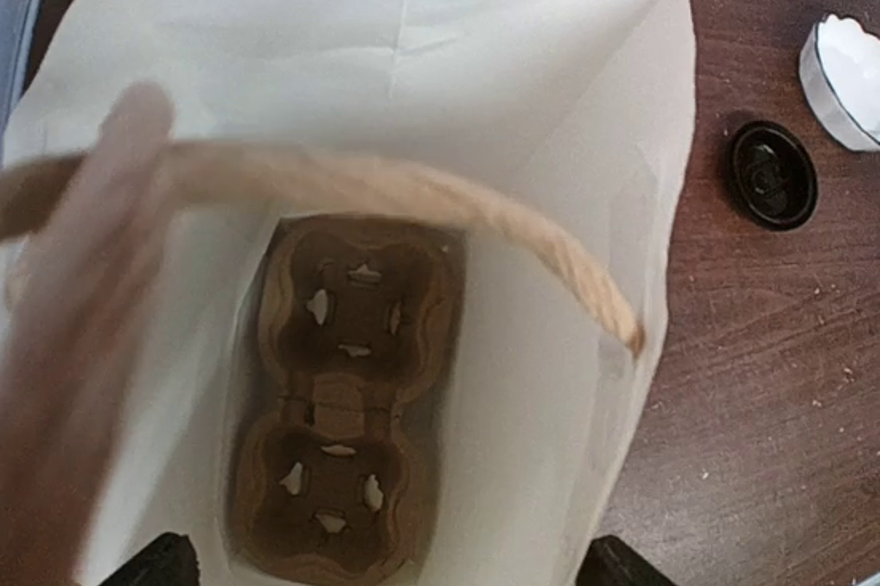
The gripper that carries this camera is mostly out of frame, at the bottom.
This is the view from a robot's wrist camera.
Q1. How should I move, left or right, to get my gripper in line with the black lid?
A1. Right.

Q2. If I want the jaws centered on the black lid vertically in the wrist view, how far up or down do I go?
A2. Up: 3.7 centimetres.

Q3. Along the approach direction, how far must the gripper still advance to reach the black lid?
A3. Around 30.2 centimetres.

